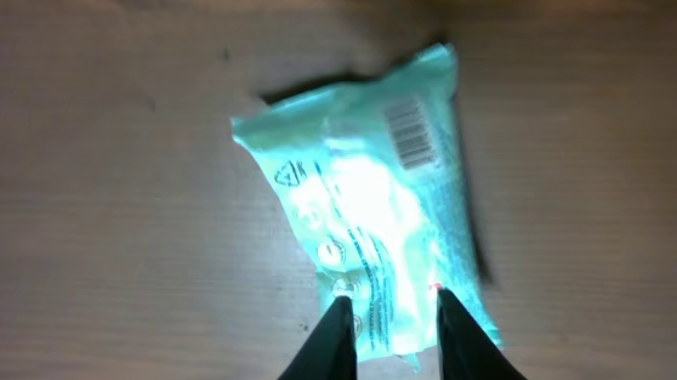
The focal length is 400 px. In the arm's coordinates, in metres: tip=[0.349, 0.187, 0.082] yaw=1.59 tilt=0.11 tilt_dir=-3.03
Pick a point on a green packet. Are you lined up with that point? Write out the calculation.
Green packet: at (352, 146)
Spot straight below the gripper: (386, 221)
Gap right in the picture ≈ -0.012 m
Gap up in the picture ≈ 0.030 m
Picture right, in the arm's axes = (cos(yaw), sin(yaw)) = (cos(1.59), sin(1.59)) = (-0.019, 1.000)
Picture up, in the arm's axes = (-sin(yaw), cos(yaw)) = (-1.000, -0.019)
Move = gap right × picture right + gap up × picture up = -0.012 × (-0.019, 1.000) + 0.030 × (-1.000, -0.019) = (-0.030, -0.013) m
Target = tip + move = (0.349, 0.187) + (-0.030, -0.013) = (0.319, 0.174) m
Distance to move = √((-0.030)² + (-0.013)²) = 0.033 m
Lined up (within 0.02 m)? 0.033 ≥ 0.02, so no
